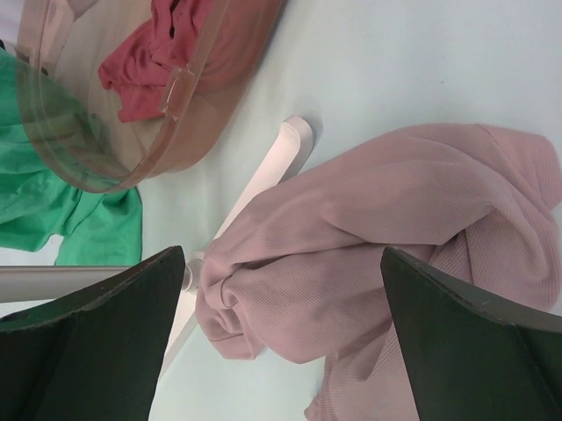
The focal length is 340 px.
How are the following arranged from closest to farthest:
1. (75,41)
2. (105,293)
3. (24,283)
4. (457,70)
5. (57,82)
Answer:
1. (105,293)
2. (24,283)
3. (457,70)
4. (57,82)
5. (75,41)

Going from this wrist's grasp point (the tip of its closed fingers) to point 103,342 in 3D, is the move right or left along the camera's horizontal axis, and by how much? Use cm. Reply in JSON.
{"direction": "left", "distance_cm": 4.4}

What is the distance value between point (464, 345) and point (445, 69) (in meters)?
0.247

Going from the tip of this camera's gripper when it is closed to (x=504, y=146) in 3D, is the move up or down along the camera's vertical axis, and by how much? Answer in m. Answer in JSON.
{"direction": "up", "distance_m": 0.060}

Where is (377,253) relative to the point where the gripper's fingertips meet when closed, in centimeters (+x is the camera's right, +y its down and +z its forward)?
(6.2, 1.0, 7.7)

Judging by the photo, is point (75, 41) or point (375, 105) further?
point (75, 41)

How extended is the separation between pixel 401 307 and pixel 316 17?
309mm

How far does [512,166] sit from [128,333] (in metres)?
0.232

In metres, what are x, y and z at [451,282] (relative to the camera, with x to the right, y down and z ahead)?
(0.049, 0.021, 0.100)

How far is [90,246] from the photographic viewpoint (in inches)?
17.22

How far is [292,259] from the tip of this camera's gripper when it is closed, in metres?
0.102

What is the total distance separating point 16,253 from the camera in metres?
0.645

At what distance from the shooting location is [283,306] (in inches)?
9.10

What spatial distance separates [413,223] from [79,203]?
407mm

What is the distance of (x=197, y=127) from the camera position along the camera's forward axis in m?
0.311

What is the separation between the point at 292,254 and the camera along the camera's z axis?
0.837 feet

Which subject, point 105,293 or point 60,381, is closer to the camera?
point 60,381

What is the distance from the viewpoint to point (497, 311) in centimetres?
7.8

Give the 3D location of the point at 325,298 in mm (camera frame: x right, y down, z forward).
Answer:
(26, 56, 224)

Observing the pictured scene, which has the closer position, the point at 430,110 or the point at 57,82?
the point at 430,110

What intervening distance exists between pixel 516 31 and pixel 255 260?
0.824 ft

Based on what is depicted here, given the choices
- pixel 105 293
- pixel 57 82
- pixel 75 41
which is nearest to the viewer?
pixel 105 293

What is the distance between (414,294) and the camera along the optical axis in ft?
0.369

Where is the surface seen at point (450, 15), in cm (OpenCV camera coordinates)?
(13.0, -15.5, 26.7)

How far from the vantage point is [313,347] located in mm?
228

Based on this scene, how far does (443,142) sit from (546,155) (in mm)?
62

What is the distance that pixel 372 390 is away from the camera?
200mm
